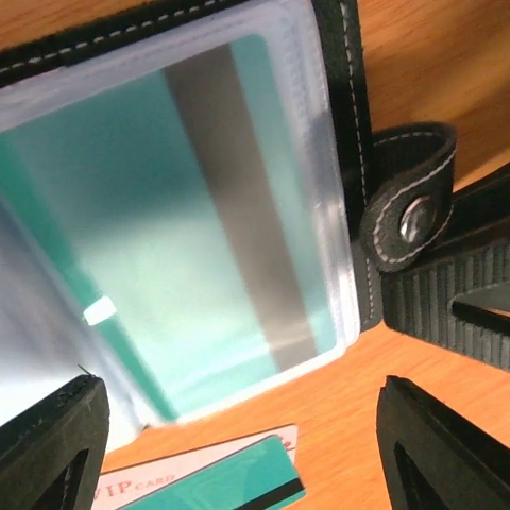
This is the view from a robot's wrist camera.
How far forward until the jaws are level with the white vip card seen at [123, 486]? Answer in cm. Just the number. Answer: 2.4
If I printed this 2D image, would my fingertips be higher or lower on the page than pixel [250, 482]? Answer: higher
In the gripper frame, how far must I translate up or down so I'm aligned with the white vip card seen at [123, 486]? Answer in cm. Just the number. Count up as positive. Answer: -6.7
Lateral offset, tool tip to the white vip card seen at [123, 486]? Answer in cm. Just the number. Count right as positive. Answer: -4.2
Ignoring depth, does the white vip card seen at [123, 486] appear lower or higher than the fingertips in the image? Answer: lower
